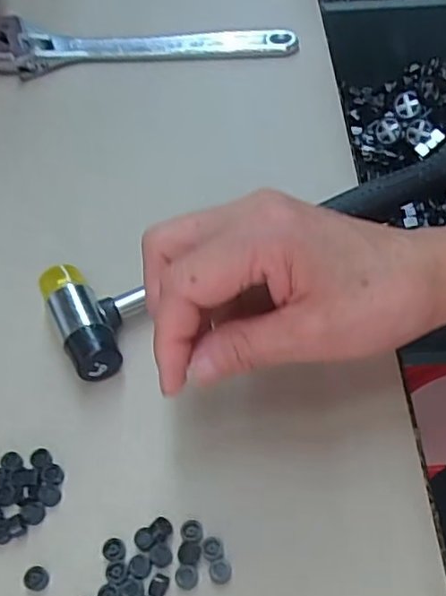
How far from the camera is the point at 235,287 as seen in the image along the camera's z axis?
0.226 meters

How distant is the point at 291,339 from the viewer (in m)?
0.227

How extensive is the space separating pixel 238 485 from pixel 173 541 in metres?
0.037

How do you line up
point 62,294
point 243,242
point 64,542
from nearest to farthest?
1. point 243,242
2. point 64,542
3. point 62,294

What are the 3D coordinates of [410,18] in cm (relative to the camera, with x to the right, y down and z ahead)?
(19.8, -29.1, 64.7)

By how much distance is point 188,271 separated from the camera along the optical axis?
22.5 cm

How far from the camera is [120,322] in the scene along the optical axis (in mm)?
309

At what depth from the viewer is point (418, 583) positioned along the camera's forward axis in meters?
0.223

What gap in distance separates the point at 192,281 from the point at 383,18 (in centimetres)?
54.4

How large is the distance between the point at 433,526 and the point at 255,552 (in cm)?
7.6

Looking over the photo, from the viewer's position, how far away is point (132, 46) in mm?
473

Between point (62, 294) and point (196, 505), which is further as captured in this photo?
point (62, 294)

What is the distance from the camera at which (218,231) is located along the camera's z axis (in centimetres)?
23.5

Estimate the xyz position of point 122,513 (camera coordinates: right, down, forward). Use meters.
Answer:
(-0.043, 0.093, 0.252)

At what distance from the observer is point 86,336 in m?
0.288

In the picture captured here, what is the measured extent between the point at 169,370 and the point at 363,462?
0.320 ft

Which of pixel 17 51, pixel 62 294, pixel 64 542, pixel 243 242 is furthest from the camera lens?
pixel 17 51

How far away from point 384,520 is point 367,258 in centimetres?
11.1

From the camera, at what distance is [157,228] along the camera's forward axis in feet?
0.824

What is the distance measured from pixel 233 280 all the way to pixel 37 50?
0.321 meters

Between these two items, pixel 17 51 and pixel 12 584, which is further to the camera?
pixel 17 51

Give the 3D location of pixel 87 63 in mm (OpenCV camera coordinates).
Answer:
(-99, -171, 475)

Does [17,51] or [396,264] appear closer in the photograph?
[396,264]
